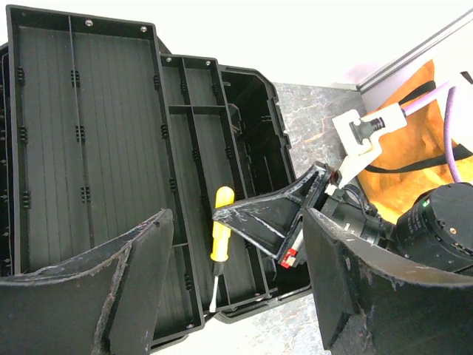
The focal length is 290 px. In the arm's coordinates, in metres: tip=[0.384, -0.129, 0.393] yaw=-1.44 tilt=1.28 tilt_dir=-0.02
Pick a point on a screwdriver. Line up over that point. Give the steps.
Screwdriver: pixel (225, 195)
Going straight down, the gripper lands at: (156, 257)
Gap right in the image ≈ 0.057 m
Gap up in the image ≈ 0.063 m
Image right, in the arm's axes = (cos(yaw), sin(yaw)) = (cos(-1.44), sin(-1.44)) = (0.130, -0.991)
Image up, in the arm's axes = (-sin(yaw), cos(yaw)) = (0.991, 0.130)
Move = gap right * image right + gap up * image up = 0.057 * (0.130, -0.991) + 0.063 * (0.991, 0.130) = (0.070, -0.048) m
Goal = tip + move = (0.384, -0.129) + (0.070, -0.048) = (0.454, -0.177) m
Distance to move = sqrt(0.070^2 + (-0.048)^2) = 0.085 m
Lined up to begin with (within 0.02 m)? 0.085 >= 0.02, so no
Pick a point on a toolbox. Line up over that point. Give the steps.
Toolbox: pixel (122, 129)
Going straight down, the gripper lands at: (156, 257)
Gap right in the image ≈ -0.056 m
Gap up in the image ≈ 0.143 m
Image right, in the arm's axes = (cos(yaw), sin(yaw)) = (cos(-1.44), sin(-1.44)) = (0.130, -0.991)
Image up, in the arm's axes = (-sin(yaw), cos(yaw)) = (0.991, 0.130)
Move = gap right * image right + gap up * image up = -0.056 * (0.130, -0.991) + 0.143 * (0.991, 0.130) = (0.134, 0.074) m
Goal = tip + move = (0.384, -0.129) + (0.134, 0.074) = (0.518, -0.055) m
Distance to move = sqrt(0.134^2 + 0.074^2) = 0.153 m
Lined up to begin with (within 0.02 m)? 0.153 >= 0.02, so no
